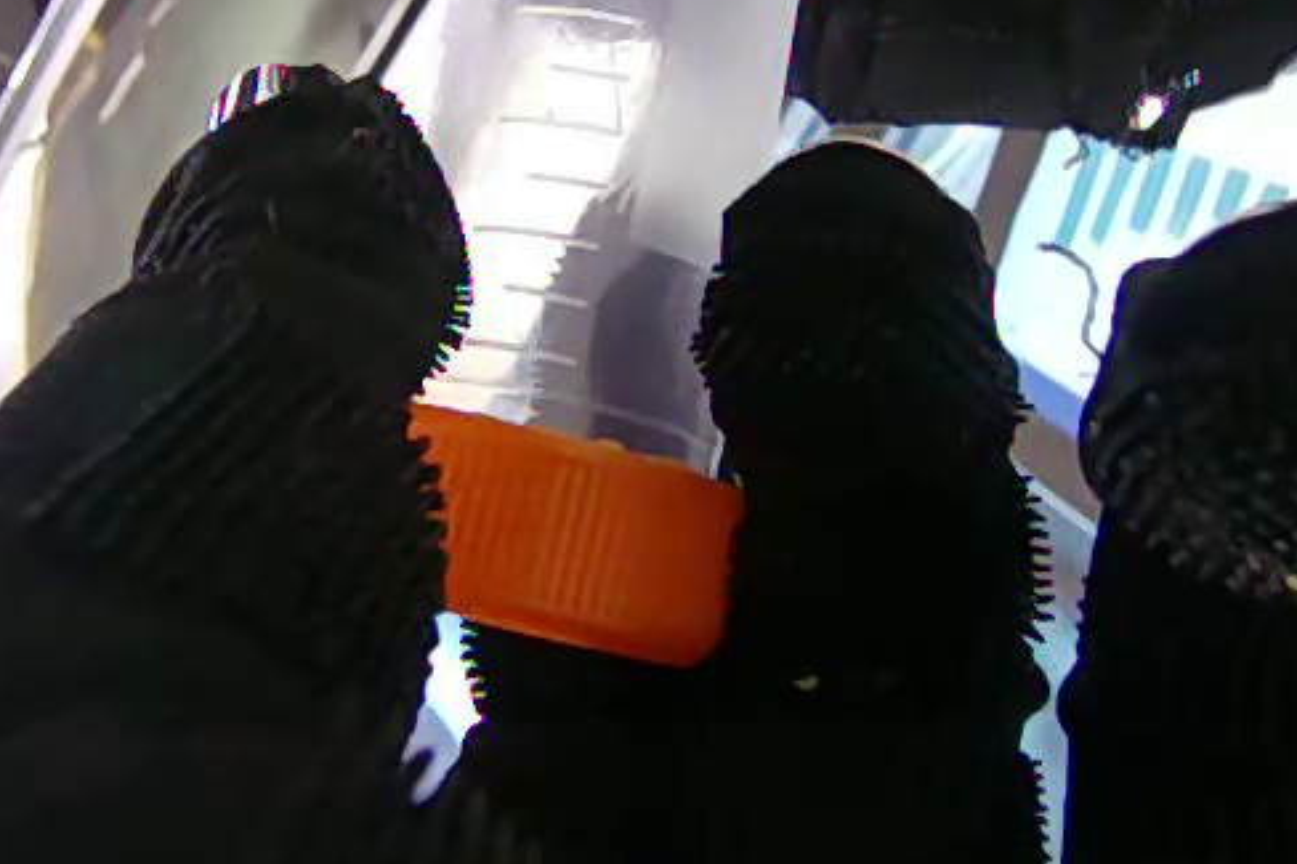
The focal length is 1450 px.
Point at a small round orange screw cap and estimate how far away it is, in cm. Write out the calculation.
Location: (570, 533)
Edges: (541, 638), (584, 438)
Apparent size = √((584 − 541)² + (638 − 438)²) = 205 px
True size ≈ 1.5 cm
Distance = focal length × true size ÷ apparent size = 1450 × 1.5 ÷ 205 = 10.6 cm
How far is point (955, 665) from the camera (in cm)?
10.7
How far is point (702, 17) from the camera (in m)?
0.13
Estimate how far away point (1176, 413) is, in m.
0.08
